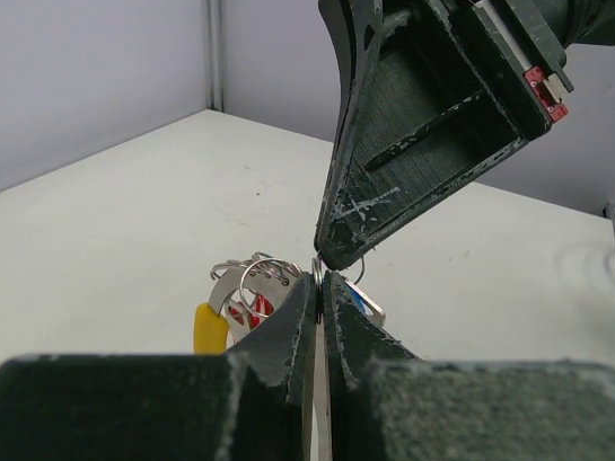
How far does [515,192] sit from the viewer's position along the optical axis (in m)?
0.700

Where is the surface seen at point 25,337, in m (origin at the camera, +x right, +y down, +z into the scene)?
(-0.232, 0.088, 0.369)

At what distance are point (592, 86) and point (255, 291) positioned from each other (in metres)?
0.629

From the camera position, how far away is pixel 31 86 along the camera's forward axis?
1.867ft

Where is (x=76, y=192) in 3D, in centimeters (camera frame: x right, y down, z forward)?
(-29.0, -4.8, 56.2)

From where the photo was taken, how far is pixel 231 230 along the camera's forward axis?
1.688ft

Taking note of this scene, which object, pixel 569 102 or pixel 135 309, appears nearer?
pixel 135 309

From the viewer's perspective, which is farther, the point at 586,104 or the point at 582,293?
the point at 586,104

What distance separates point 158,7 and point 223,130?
0.214 m

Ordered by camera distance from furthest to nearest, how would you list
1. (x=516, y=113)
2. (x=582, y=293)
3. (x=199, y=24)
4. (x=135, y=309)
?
(x=199, y=24)
(x=582, y=293)
(x=135, y=309)
(x=516, y=113)

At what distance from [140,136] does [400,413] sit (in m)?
0.749

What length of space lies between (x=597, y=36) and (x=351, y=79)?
0.126m

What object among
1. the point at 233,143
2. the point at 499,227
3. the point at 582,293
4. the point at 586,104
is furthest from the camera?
the point at 233,143

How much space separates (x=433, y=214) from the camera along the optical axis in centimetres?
57.3

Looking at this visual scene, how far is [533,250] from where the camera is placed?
522mm

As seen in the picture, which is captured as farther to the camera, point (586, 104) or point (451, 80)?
point (586, 104)

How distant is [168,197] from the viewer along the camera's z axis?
56.4cm

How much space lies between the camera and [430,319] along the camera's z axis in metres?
0.415

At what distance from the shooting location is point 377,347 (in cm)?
8.4

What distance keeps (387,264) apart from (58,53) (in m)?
0.506

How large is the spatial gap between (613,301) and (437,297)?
0.193 meters

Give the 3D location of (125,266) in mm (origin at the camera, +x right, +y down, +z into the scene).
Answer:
(-182, 36, 450)

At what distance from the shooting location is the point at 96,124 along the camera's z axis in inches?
26.35
